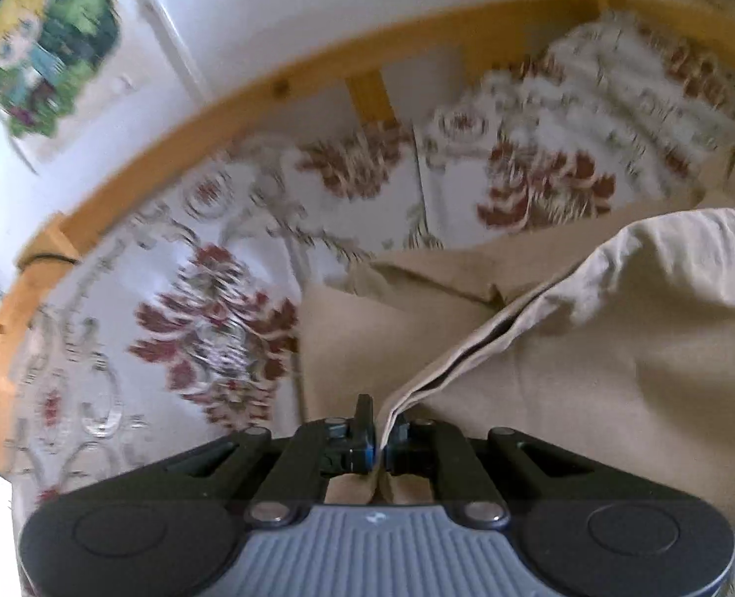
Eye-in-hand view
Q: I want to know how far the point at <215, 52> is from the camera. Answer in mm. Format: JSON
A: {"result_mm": 400}
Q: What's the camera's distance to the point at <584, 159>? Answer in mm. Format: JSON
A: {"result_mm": 324}
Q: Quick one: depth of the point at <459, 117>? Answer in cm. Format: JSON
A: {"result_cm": 44.2}
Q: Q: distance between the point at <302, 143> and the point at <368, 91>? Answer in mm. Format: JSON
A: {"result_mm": 120}
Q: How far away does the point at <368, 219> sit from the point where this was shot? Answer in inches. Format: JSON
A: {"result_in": 15.5}
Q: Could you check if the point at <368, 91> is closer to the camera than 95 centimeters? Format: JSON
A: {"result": true}
